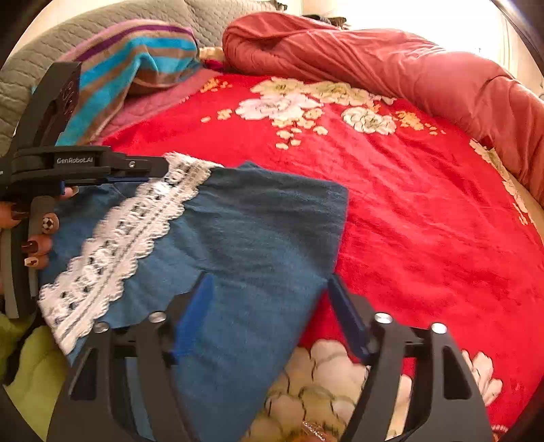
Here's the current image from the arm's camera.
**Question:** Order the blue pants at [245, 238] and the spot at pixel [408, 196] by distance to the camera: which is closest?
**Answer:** blue pants at [245, 238]

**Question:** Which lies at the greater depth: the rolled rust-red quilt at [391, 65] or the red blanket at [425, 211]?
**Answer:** rolled rust-red quilt

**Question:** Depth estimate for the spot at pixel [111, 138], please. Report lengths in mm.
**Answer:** 330

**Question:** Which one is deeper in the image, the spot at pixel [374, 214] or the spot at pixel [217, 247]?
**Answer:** spot at pixel [374, 214]

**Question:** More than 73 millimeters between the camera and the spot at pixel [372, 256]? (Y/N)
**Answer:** Y

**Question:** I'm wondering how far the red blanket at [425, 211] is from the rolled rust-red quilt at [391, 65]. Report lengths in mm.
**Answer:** 451

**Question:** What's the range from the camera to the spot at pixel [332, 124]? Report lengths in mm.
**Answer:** 291

